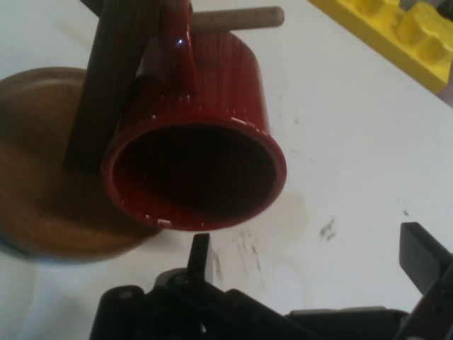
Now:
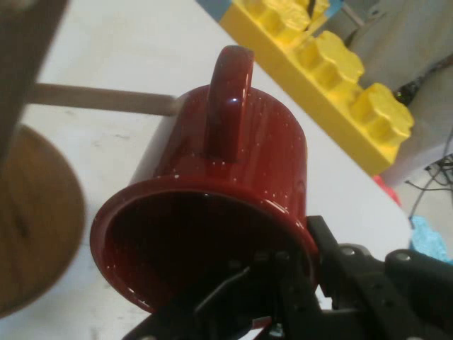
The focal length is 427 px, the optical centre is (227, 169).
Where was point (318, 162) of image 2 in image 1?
[380, 84]
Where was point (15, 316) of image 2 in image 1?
[147, 245]
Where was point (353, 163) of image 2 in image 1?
[415, 81]
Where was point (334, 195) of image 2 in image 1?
[402, 114]
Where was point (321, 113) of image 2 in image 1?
[366, 42]
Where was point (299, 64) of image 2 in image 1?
out of view
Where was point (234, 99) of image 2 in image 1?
moved
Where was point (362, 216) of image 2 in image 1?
[433, 130]
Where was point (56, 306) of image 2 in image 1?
[177, 234]
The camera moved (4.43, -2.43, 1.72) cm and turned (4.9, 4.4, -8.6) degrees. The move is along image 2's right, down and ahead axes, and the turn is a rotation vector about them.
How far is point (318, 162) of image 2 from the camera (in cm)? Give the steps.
Same point in image 1: (380, 84)
Lens distortion: small
Without the rotation = (380, 84) rotated by (-4.9, -4.4, 8.6) degrees = (350, 143)
Shift in x = 350 − 318 = 32 px
Pixels from centre = 350 − 227 = 123 px
Depth = (focal length × move right − pixels from centre × move ahead) / shift = (427 × 4.43 − 123 × 1.72) / 32 = (1891.61 − 211.56) / 32 = 1680.05 / 32 = 52.5 cm
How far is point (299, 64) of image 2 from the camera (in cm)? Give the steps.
Same point in image 1: out of view, so can't triangulate
Depth by eye ≈ 85.8 cm
